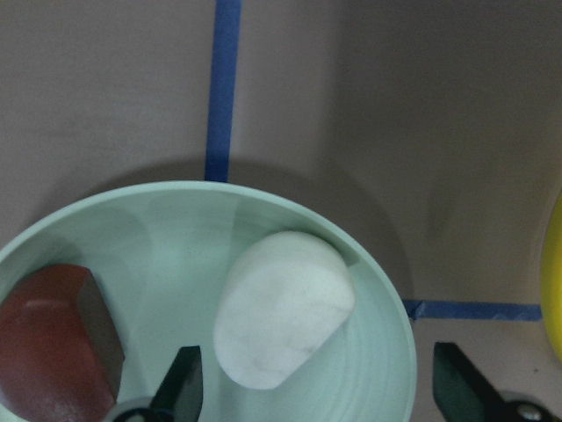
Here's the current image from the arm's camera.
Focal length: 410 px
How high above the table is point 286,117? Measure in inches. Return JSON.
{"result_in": 0.0}

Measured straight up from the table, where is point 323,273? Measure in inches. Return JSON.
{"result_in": 1.4}

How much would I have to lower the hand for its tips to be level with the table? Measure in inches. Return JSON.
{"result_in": 1.6}

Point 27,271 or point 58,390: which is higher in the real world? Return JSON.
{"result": "point 58,390"}

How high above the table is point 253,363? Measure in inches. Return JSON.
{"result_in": 1.6}

